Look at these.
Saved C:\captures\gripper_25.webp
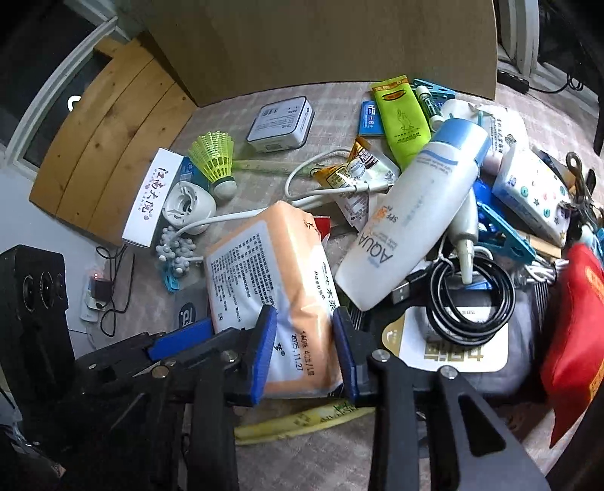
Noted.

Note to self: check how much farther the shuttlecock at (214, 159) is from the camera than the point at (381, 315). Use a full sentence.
The distance from the camera to the shuttlecock at (214, 159) exceeds that to the point at (381, 315) by 10.2 centimeters.
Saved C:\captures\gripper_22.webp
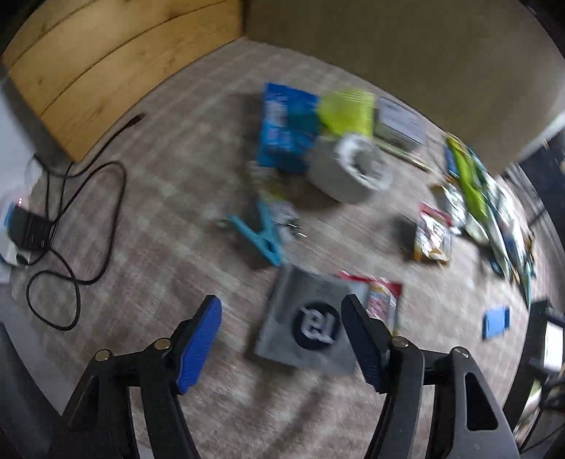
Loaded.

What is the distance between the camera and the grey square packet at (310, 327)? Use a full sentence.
The distance from the camera to the grey square packet at (310, 327) is 15.0 centimeters.
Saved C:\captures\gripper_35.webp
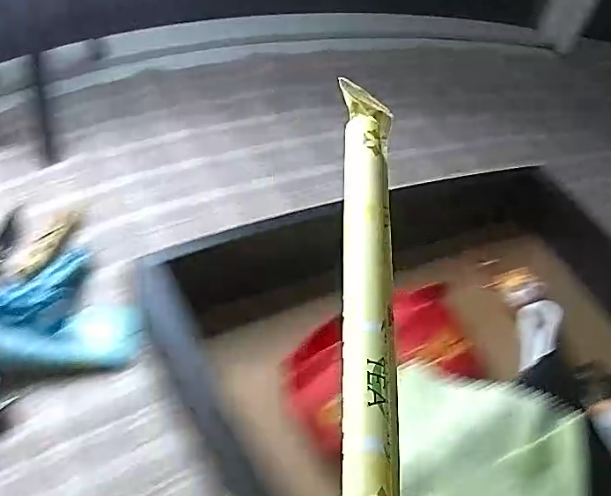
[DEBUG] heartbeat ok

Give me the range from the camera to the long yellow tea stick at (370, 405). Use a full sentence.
The long yellow tea stick at (370, 405) sits 11.8 centimeters from the camera.
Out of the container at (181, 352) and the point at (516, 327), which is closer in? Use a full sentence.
Out of the container at (181, 352) and the point at (516, 327), closest to the camera is the container at (181, 352).
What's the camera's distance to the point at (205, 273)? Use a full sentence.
From the viewpoint of this photo, the point at (205, 273) is 28.9 centimeters away.
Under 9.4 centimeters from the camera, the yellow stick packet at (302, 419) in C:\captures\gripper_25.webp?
nope
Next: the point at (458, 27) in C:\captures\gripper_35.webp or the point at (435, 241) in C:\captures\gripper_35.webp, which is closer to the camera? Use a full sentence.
For the point at (458, 27) in C:\captures\gripper_35.webp versus the point at (435, 241) in C:\captures\gripper_35.webp, closer to the camera is the point at (435, 241) in C:\captures\gripper_35.webp.
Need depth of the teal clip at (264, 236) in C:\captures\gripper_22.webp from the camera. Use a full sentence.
The distance from the camera to the teal clip at (264, 236) in C:\captures\gripper_22.webp is 16.9 centimeters.
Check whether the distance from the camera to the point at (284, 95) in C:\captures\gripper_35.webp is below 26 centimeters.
nope
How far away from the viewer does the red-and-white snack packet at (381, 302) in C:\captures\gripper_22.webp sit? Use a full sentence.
From where the picture was taken, the red-and-white snack packet at (381, 302) in C:\captures\gripper_22.webp is about 16.9 centimeters away.
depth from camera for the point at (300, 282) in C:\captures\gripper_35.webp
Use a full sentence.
As far as I can tell, the point at (300, 282) in C:\captures\gripper_35.webp is 33.1 centimeters from the camera.
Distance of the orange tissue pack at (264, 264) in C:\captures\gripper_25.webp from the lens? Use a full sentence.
The orange tissue pack at (264, 264) in C:\captures\gripper_25.webp has a depth from the camera of 13.1 centimeters.
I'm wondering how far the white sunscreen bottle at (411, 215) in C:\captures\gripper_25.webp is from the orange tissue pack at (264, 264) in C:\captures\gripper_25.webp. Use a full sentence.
The distance from the orange tissue pack at (264, 264) in C:\captures\gripper_25.webp to the white sunscreen bottle at (411, 215) in C:\captures\gripper_25.webp is 8.9 centimeters.
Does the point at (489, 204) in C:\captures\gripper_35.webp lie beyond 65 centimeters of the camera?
nope
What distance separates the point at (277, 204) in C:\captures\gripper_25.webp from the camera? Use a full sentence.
Seen from the camera, the point at (277, 204) in C:\captures\gripper_25.webp lies at a depth of 13.6 centimeters.
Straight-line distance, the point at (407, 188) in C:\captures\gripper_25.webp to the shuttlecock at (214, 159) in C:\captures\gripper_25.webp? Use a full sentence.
The point at (407, 188) in C:\captures\gripper_25.webp and the shuttlecock at (214, 159) in C:\captures\gripper_25.webp are 20.9 centimeters apart.
